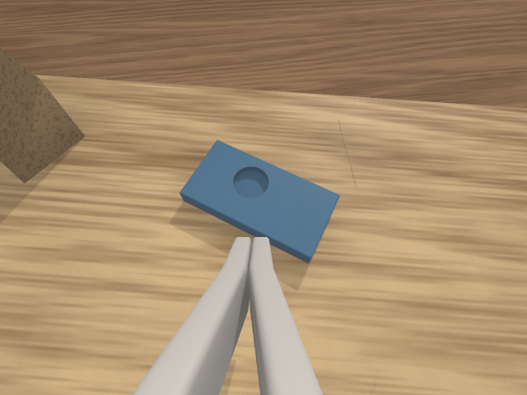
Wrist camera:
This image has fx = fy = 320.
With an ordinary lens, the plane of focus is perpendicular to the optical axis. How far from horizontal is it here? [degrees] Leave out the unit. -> 26
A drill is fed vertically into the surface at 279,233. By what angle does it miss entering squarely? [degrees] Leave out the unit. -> 0
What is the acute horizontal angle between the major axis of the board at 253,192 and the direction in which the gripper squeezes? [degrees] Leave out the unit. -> 27
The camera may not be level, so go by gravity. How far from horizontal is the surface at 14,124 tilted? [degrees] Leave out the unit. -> 48
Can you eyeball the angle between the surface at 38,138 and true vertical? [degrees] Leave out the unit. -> 0
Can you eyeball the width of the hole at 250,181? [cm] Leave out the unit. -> 2
